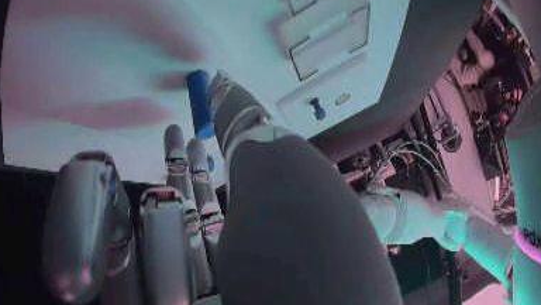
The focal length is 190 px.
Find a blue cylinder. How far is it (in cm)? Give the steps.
Pixel: (197, 82)
Opposite edges: (196, 71), (203, 137)
Span in the image = sqrt((203 - 196)**2 + (137 - 71)**2) = 66 px
Real span ~ 4.0 cm
Distance = focal length * real span / span in the image = 190 * 4.0 / 66 = 11.5 cm
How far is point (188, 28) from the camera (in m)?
0.09
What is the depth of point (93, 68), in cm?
8.5
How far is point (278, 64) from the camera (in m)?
0.15
